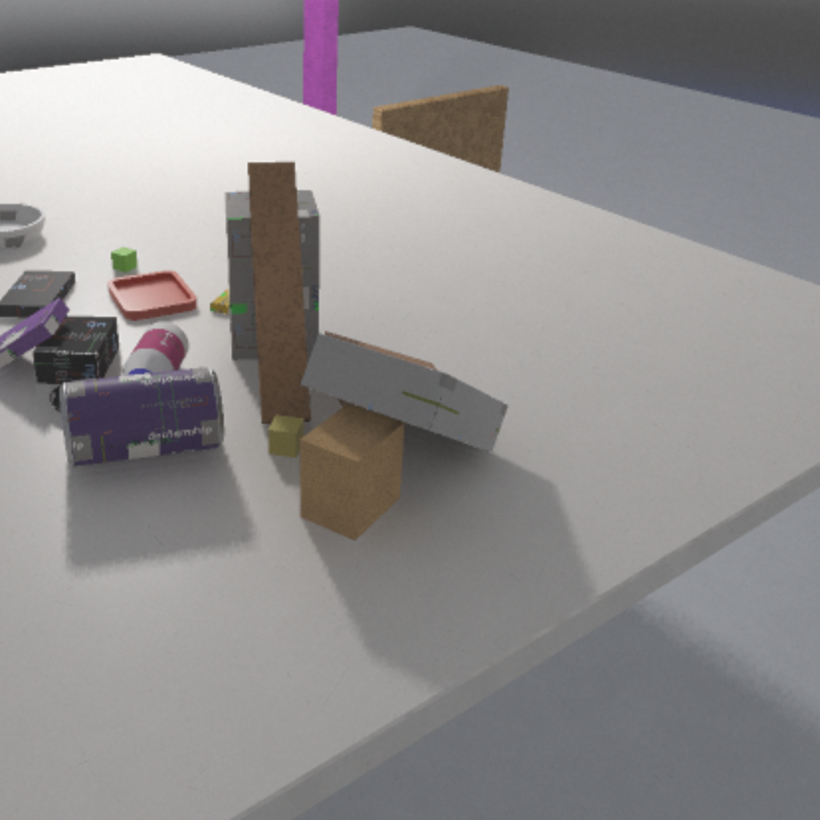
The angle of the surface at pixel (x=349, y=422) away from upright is 90°.
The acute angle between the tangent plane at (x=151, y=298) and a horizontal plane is 5°.
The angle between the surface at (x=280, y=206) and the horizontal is 50°.
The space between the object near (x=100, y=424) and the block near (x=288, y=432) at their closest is 3.5 centimetres.
